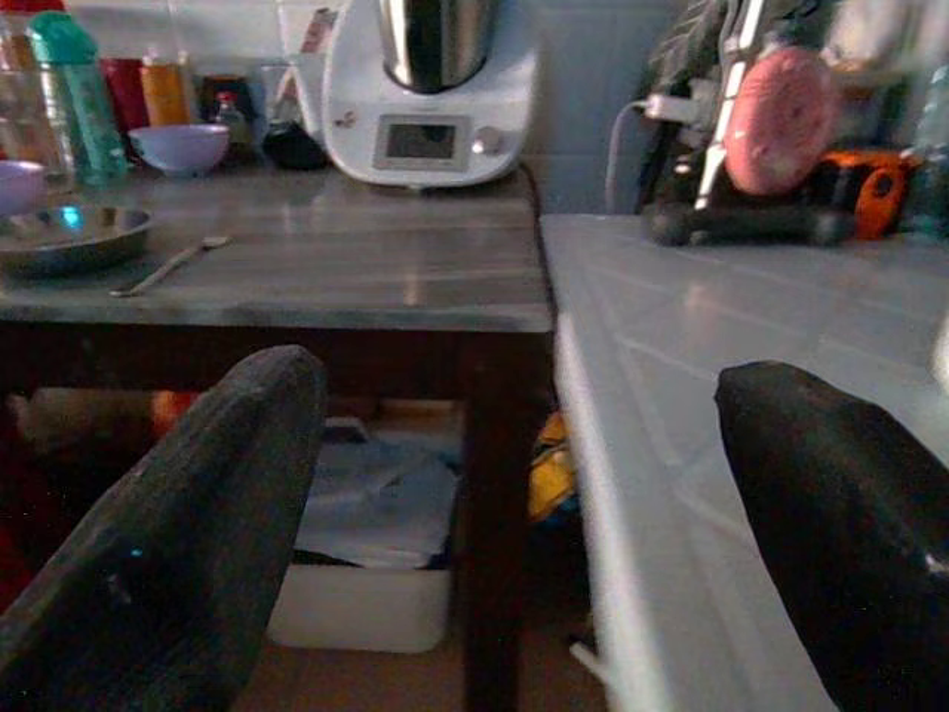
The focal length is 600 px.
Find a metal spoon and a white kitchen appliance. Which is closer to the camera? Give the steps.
Metal spoon: pixel (215, 241), depth ≈ 56.4 cm
White kitchen appliance: pixel (390, 134), depth ≈ 77.6 cm
Comparison: 56.4 < 77.6
Closer: metal spoon
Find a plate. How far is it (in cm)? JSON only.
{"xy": [57, 230], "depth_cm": 55.9}
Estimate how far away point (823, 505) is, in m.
0.070
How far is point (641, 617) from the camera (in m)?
0.185
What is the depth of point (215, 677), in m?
0.062
